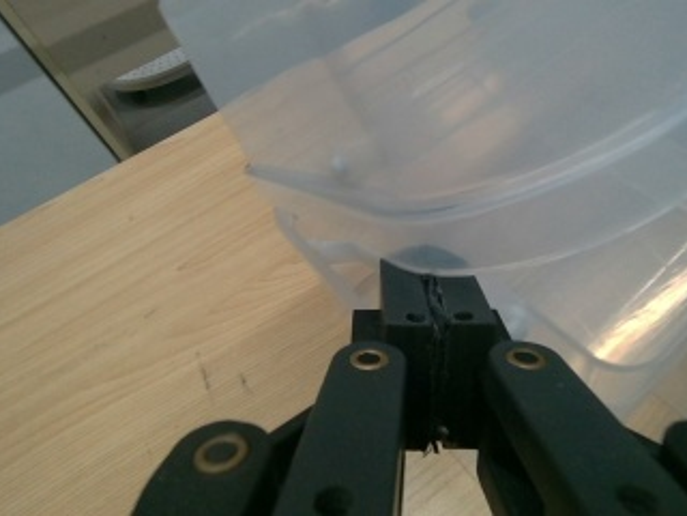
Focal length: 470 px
From this vantage point, how far off is the spot at pixel (421, 280), in m? Leave out the unit.
Answer:
0.101
Can you tell if the spot at pixel (548, 362) is more than 0.09 m away from the camera? Yes or no?
Answer:
no
Which has the larger distance to the camera, the spot at pixel (316, 317) or the spot at pixel (200, 194)?
Answer:
spot at pixel (200, 194)
